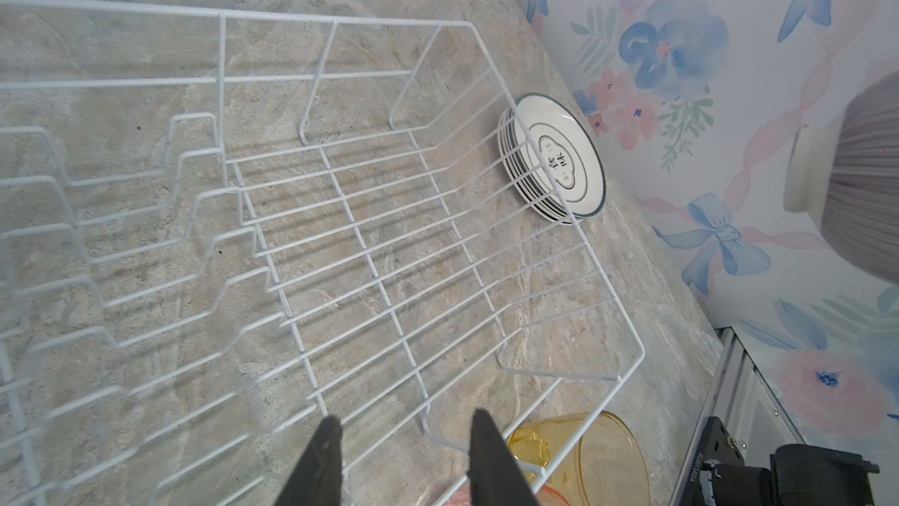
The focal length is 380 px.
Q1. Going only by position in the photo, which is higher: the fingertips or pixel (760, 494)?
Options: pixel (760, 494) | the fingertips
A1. the fingertips

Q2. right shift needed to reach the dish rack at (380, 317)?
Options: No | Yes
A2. No

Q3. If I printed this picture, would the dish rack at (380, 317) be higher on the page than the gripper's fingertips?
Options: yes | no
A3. yes

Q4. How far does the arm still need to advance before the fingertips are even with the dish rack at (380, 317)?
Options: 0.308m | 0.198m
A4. 0.198m

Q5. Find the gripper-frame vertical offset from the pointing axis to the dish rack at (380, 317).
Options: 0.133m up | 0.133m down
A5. 0.133m down

